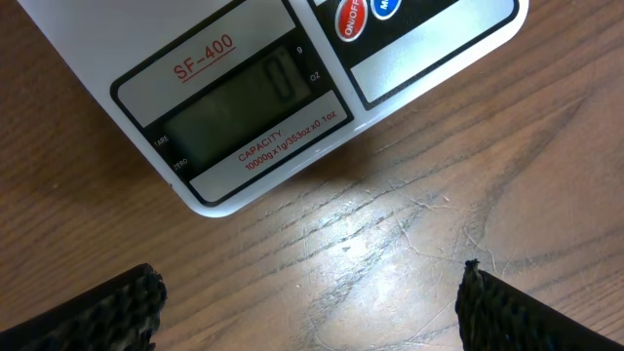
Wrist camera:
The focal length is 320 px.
alignment offset from the gripper axis to the scale at [239, 84]:
1.0 in to the left, 2.0 in up.
